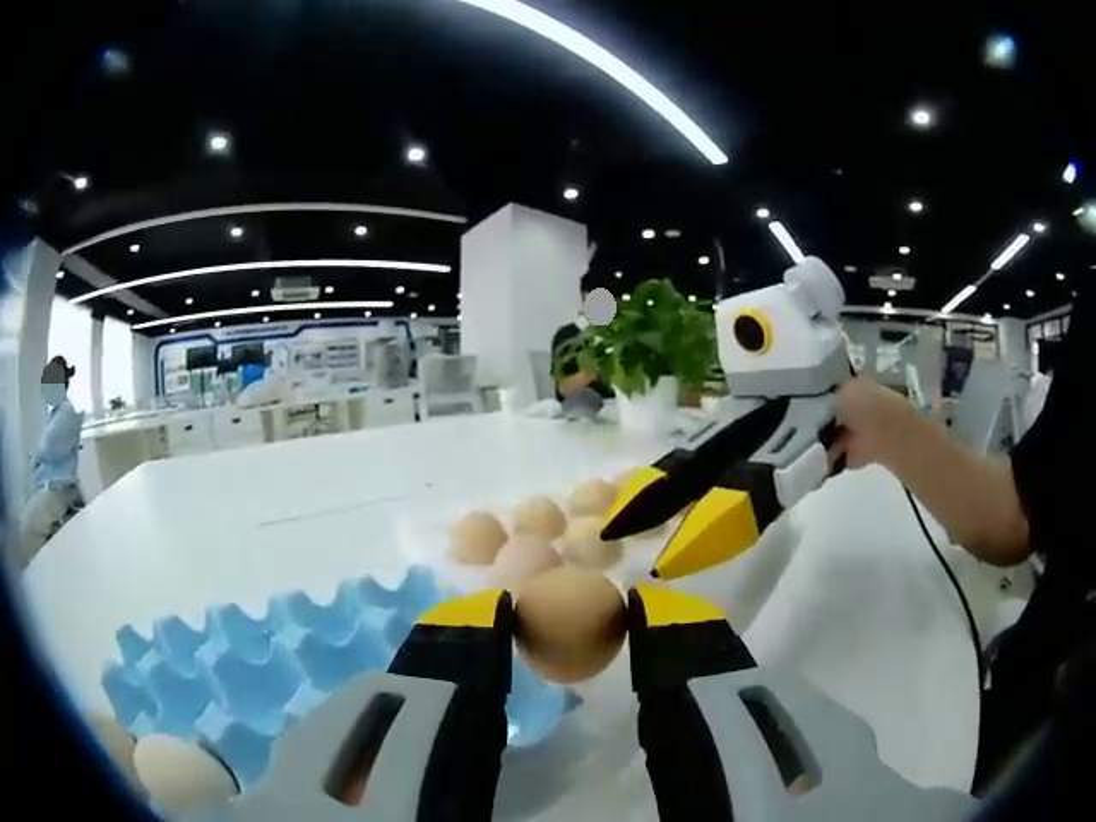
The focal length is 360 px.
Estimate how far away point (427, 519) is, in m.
0.279
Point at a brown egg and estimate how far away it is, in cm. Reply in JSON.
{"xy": [584, 548], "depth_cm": 21.1}
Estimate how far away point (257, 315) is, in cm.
418.0
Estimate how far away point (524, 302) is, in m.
3.434
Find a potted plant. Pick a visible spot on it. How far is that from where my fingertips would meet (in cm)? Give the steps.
Where the fingertips would meet: at (554, 559), depth ≈ 12.4 cm
Potted plant: at (656, 350), depth ≈ 68.4 cm
Ahead = object depth - fingertip depth = 68.4 - 12.4 = 56.0 cm
Right of the fingertips ≈ 18.8 cm
Down from the fingertips ≈ -18.5 cm
Straight-line distance = √(ahead² + right² + down²) = √(56.0² + 18.8² + (-18.5)²) = 61.9 cm
